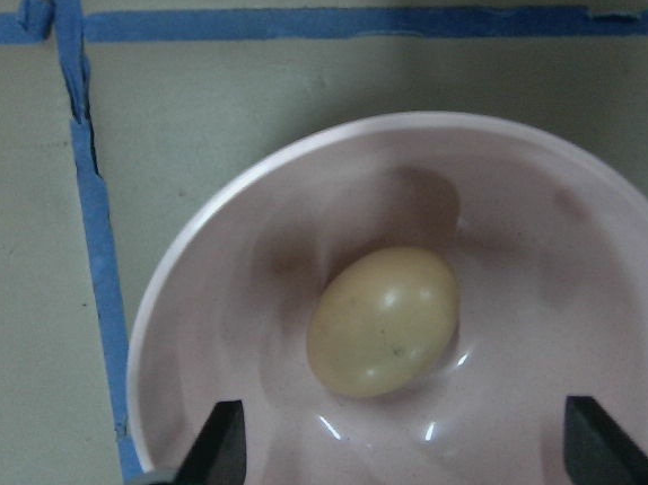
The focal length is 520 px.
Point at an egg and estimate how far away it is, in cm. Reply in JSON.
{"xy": [383, 318], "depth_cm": 16.5}
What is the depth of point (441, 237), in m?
0.19
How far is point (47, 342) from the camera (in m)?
0.20
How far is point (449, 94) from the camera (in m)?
0.18
